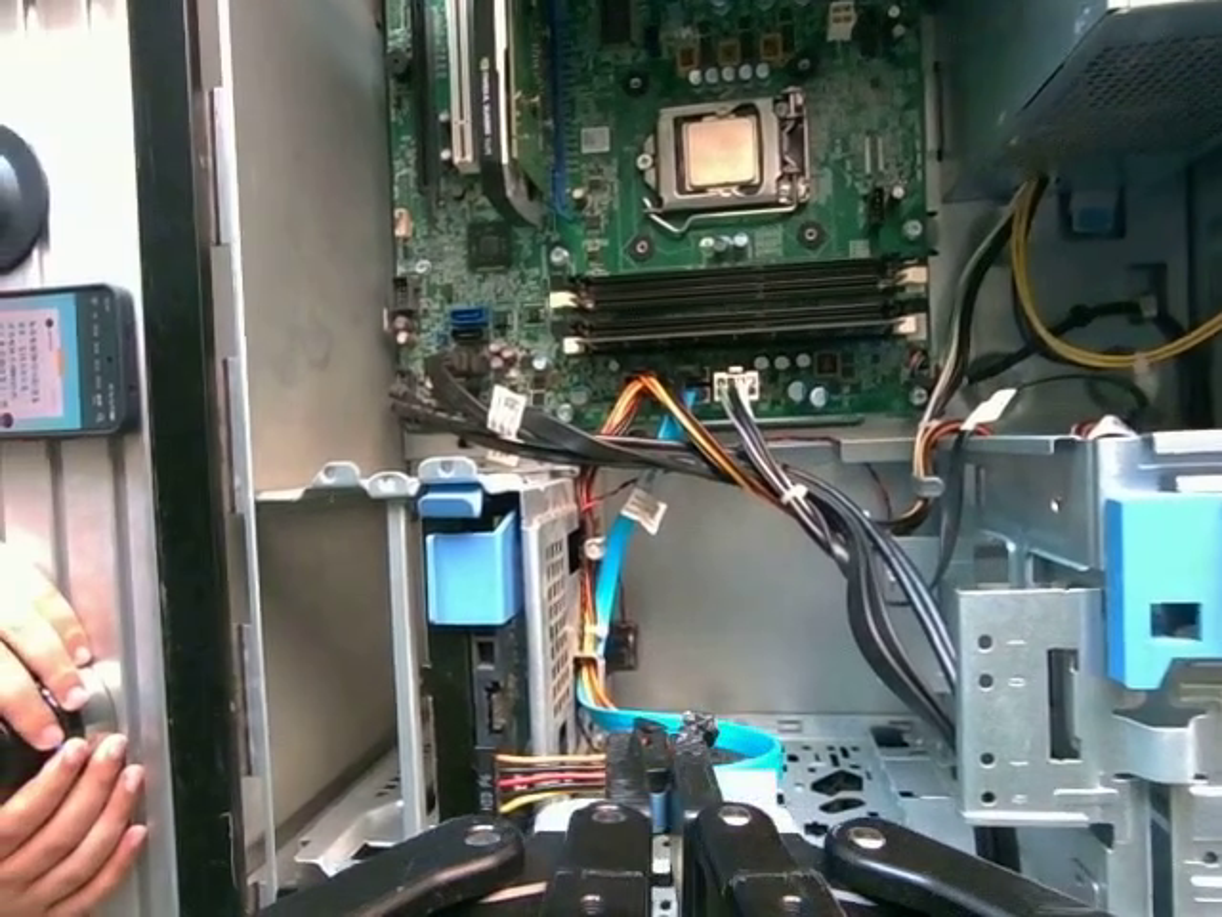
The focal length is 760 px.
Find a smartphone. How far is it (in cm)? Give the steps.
Location: (65, 360)
Opposite edges: (68, 287), (68, 436)
Apparent size = 436 - 287 = 149 px
Real size ≈ 7.9 cm
Distance from the camera = focal length · real size / apparent size = 760 · 7.9 / 149 = 40.3 cm
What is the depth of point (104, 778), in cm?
39.4
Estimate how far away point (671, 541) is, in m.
0.36
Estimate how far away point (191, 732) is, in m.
0.21
